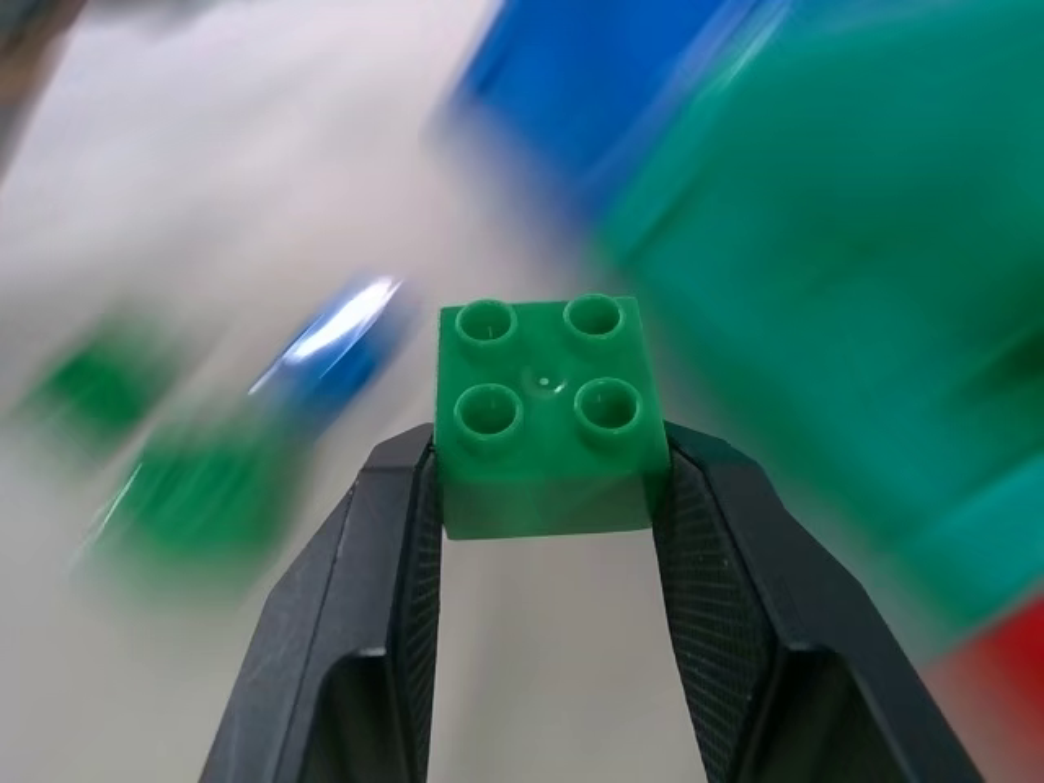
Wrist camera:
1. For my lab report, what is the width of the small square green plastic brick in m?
0.031
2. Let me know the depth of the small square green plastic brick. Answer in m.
0.089
